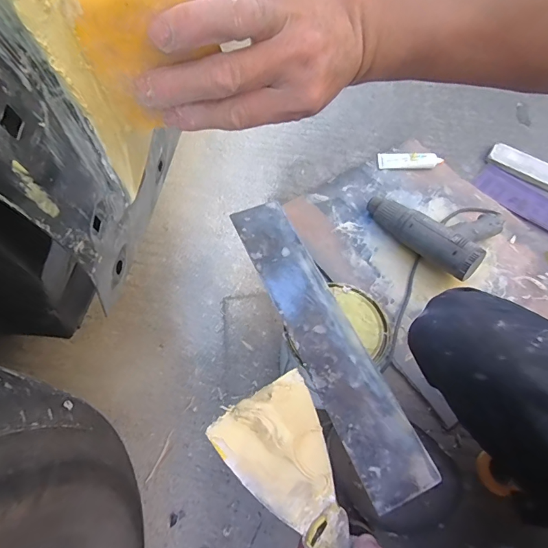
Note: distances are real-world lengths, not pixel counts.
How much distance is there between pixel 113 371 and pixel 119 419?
0.082 meters

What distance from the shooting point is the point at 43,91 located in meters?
0.190

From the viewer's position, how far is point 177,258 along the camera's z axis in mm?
790

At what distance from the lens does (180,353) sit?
0.688m

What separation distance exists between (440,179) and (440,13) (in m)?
0.737

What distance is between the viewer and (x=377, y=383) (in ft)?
1.687

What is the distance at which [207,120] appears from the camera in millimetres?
237

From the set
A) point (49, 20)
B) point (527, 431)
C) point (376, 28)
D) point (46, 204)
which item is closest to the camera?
point (49, 20)

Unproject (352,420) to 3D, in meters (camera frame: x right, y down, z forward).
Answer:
(0.098, 0.183, 0.494)

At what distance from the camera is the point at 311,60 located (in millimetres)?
224

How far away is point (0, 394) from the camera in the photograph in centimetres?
20.1

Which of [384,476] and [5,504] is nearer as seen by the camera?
[5,504]

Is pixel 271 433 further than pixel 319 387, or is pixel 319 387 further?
pixel 319 387

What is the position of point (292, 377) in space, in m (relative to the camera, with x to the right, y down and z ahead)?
(0.013, 0.074, 0.282)

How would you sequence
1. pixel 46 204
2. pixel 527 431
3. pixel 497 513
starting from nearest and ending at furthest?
pixel 46 204, pixel 527 431, pixel 497 513

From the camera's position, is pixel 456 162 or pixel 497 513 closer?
pixel 497 513

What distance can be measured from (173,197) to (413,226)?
20.12 inches

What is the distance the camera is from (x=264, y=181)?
905mm

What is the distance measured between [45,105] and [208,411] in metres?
0.549

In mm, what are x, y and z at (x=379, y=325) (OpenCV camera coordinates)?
(150, 74, 563)

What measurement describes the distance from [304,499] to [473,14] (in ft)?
1.084

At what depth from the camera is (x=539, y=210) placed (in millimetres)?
927

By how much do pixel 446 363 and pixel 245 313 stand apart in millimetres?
369
